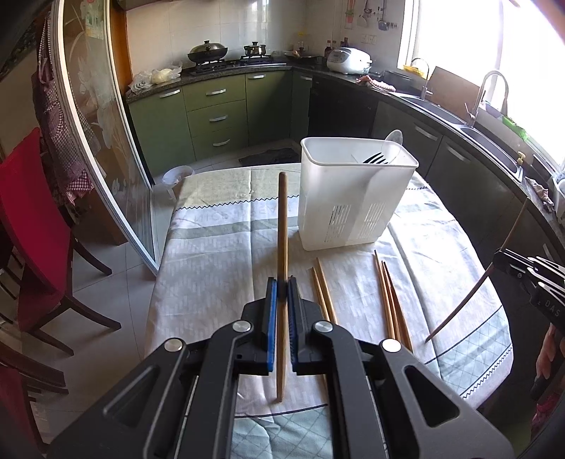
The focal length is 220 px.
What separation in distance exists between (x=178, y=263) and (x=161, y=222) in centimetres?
120.6

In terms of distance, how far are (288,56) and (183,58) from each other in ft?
3.029

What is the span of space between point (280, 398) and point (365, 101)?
127.5cm

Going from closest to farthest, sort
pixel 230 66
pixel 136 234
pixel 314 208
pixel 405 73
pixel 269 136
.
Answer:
pixel 314 208, pixel 136 234, pixel 405 73, pixel 230 66, pixel 269 136

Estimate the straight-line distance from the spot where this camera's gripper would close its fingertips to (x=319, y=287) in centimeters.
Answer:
17.0

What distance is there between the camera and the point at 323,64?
1.396 meters

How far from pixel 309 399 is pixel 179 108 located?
1.675 meters

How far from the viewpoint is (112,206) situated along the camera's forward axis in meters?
0.636

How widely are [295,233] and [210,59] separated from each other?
5.505ft

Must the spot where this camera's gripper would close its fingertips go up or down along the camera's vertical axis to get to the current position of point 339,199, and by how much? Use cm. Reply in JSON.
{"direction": "up", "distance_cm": 7.2}

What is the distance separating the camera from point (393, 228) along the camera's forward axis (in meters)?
0.362

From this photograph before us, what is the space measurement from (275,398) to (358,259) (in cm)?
23.1

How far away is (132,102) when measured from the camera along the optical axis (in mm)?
1014

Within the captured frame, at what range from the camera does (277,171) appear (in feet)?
1.531

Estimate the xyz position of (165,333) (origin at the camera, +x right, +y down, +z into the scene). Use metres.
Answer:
(-0.153, 0.136, 0.236)

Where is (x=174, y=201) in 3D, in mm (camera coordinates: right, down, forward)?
(-748, -216, 1399)

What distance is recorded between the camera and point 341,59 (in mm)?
1103

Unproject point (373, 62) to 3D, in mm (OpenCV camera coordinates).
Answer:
(738, -1354, 1226)

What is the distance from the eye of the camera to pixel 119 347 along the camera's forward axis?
761 millimetres

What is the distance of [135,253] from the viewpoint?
1.148m

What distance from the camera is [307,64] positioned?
139.5 cm

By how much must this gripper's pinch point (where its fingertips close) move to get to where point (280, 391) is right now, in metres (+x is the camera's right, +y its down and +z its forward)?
(0.000, 0.120, 0.040)

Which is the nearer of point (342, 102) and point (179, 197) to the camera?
point (179, 197)

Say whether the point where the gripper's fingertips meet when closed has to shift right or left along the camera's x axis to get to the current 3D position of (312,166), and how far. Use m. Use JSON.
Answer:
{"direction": "right", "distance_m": 0.033}

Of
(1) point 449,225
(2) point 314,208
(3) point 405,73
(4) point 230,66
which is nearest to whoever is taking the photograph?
(2) point 314,208

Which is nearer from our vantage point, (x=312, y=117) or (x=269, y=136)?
(x=312, y=117)

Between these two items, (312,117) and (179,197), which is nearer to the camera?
(179,197)
